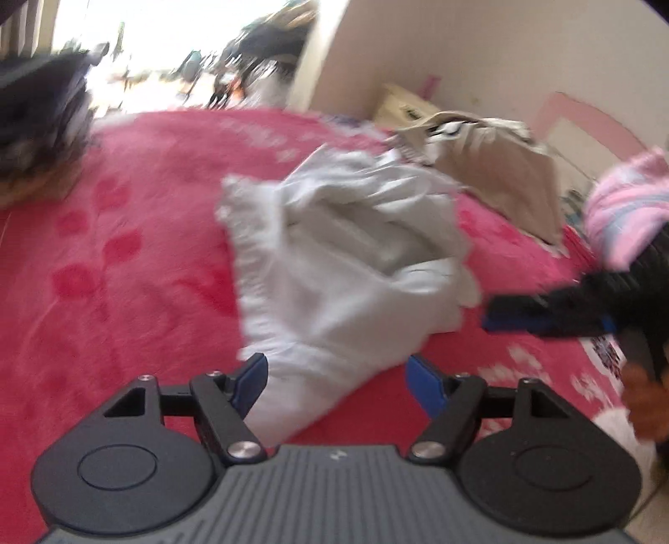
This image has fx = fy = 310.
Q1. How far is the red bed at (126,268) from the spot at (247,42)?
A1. 193.0 centimeters

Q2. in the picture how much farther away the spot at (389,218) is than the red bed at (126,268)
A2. 10.2 centimeters

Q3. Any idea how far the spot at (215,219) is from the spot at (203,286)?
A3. 9.8 centimeters

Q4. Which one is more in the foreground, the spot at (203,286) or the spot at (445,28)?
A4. the spot at (203,286)

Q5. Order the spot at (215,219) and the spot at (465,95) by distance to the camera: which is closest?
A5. the spot at (215,219)

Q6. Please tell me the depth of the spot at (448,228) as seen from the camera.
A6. 33.6 centimeters

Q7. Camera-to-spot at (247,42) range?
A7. 142.2 centimeters

